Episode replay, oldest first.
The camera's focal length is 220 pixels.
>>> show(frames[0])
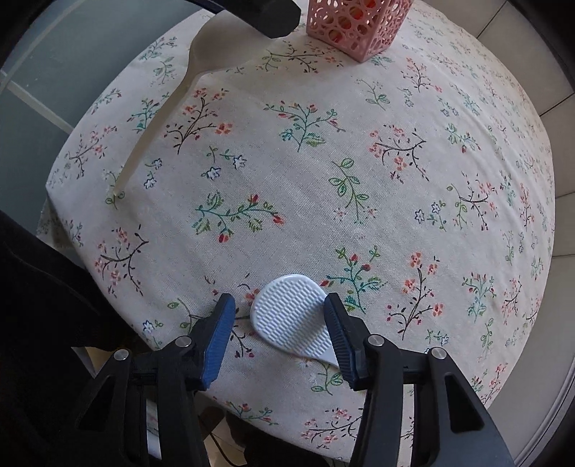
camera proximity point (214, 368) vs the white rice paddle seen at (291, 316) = point (214, 368)
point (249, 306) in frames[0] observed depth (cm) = 12.5
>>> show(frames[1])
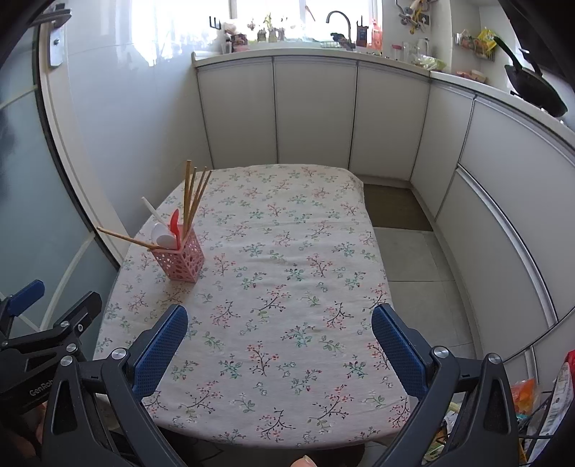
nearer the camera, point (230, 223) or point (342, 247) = point (342, 247)
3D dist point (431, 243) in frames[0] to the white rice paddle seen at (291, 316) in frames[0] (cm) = 10.9
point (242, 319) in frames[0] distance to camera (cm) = 12.4
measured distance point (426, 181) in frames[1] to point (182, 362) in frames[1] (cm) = 124.8
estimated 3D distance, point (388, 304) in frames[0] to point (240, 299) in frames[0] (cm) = 9.4
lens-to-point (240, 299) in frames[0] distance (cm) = 12.5
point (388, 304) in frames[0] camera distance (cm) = 12.6
